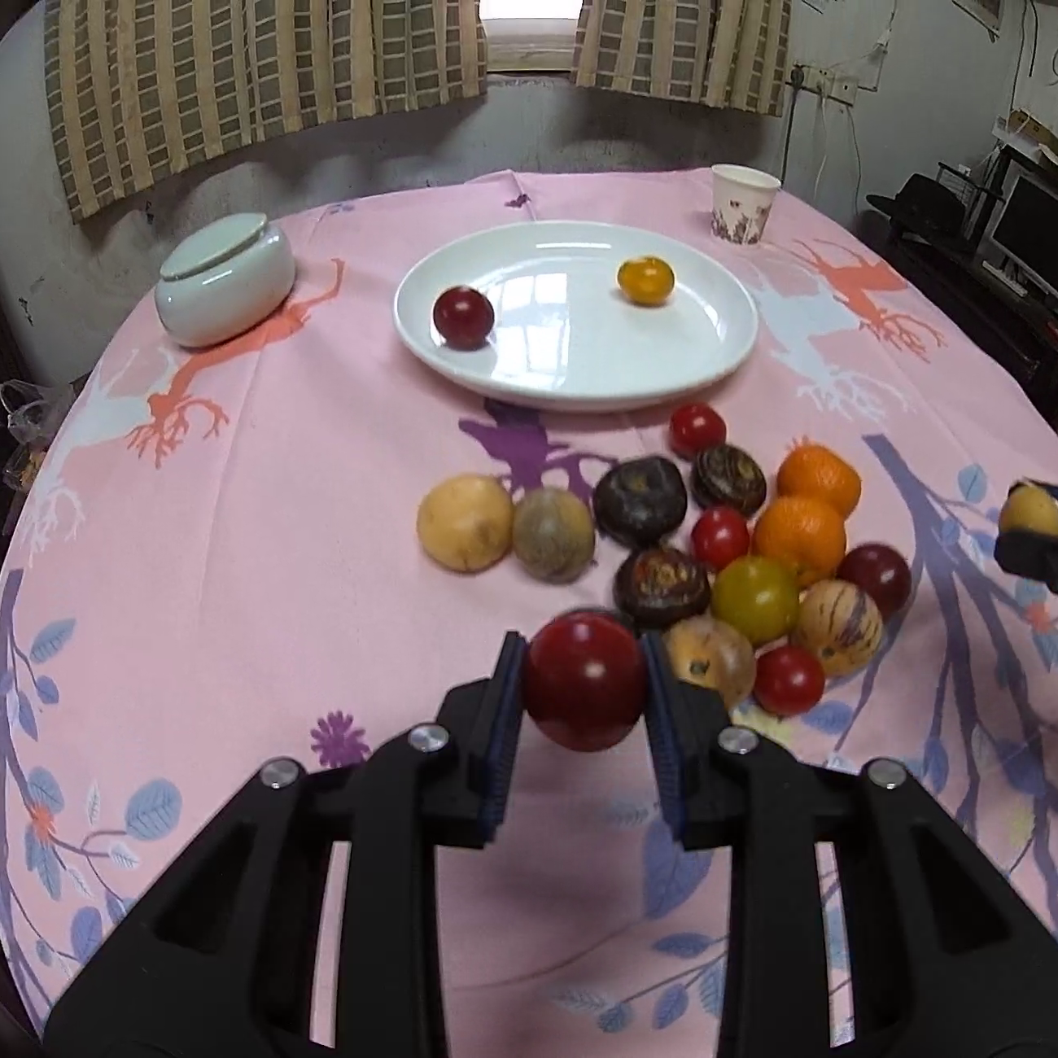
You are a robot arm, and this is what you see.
[request] Does the larger red fruit at pixel (583, 674) have a width larger than 5 cm?
A. Yes
B. No
[reply] B.
[request] How far should the jaws open to grab the round small fruit at pixel (465, 516)?
A. 4.3 cm
B. 40.8 cm
C. 19.3 cm
D. 9.1 cm
[reply] A.
[request] Distance of the round small fruit at pixel (465, 516) from the lens?
A. 21.2 cm
B. 34.4 cm
C. 8.1 cm
D. 13.1 cm
[reply] A.
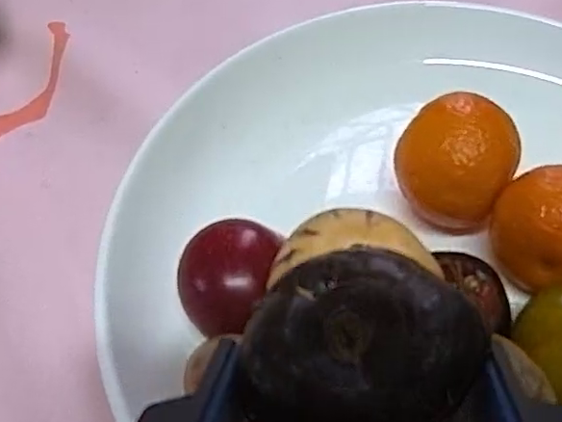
[request] Does the orange at pixel (455, 156) have a width larger than 9 cm?
A. No
B. Yes
[reply] A.
[request] Distance of the orange at pixel (455, 156) from the lens?
A. 19.1 cm
B. 52.3 cm
C. 31.6 cm
D. 86.5 cm
[reply] A.
